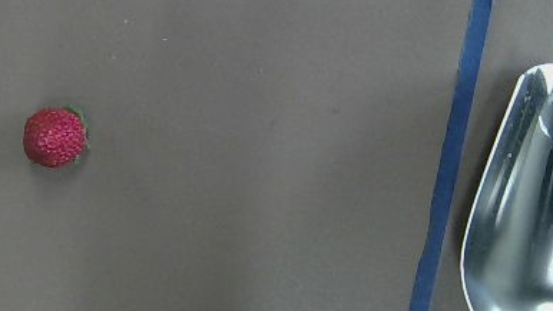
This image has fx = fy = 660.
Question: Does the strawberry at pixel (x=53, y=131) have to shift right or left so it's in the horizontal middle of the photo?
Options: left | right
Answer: right

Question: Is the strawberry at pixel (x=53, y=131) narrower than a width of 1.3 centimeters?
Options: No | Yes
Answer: No

